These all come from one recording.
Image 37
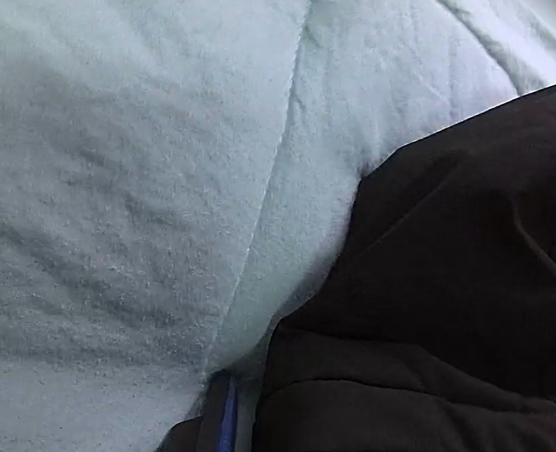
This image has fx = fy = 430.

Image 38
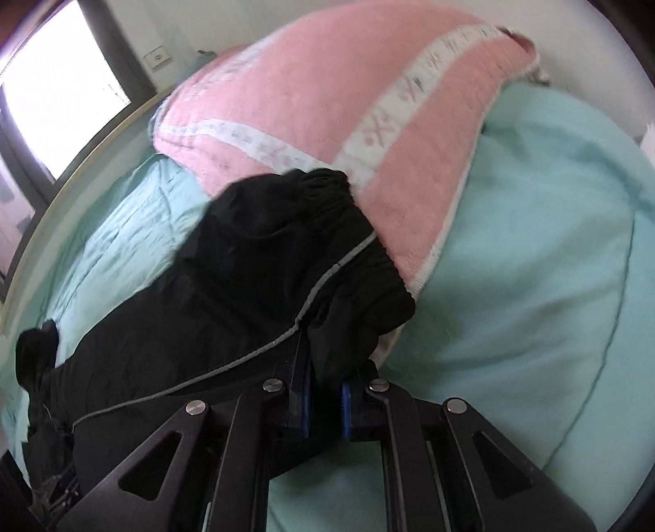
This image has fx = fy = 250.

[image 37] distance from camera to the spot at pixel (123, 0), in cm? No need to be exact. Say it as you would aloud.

Ten centimetres

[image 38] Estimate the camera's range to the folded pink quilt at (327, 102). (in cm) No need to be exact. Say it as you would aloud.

Fifteen centimetres

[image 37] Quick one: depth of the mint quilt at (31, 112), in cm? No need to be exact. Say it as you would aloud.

Eight centimetres

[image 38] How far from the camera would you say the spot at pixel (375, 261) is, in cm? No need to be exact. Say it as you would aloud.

Eleven centimetres

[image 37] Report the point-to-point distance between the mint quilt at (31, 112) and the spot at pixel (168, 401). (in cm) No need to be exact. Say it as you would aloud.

Seven centimetres

